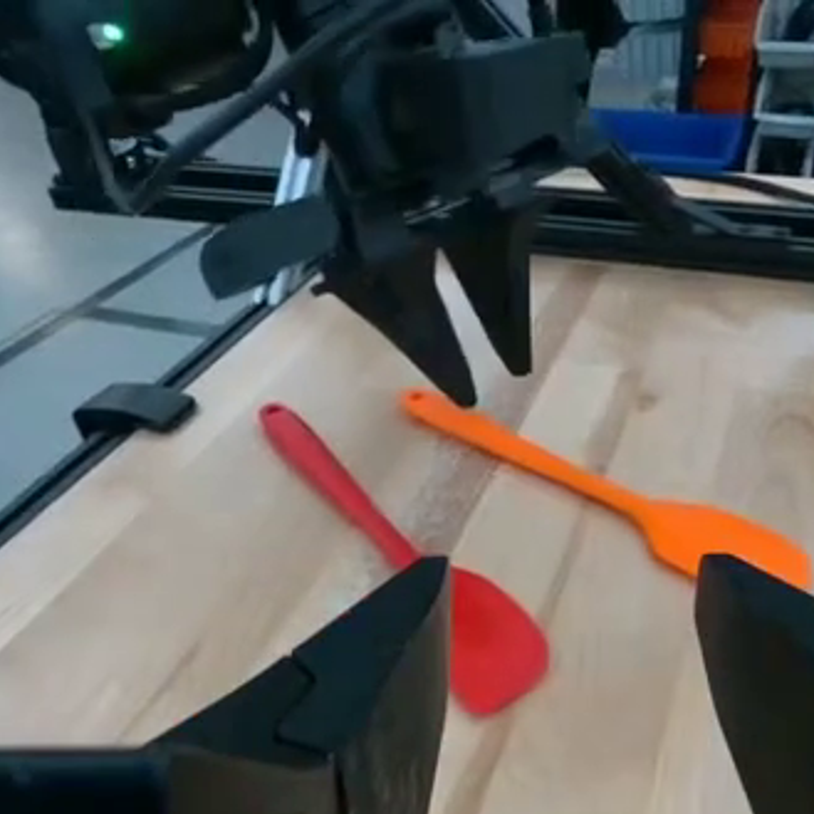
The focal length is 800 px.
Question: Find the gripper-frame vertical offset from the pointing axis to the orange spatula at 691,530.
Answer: 8.7 cm down

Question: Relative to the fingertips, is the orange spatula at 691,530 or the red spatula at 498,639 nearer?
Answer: red spatula

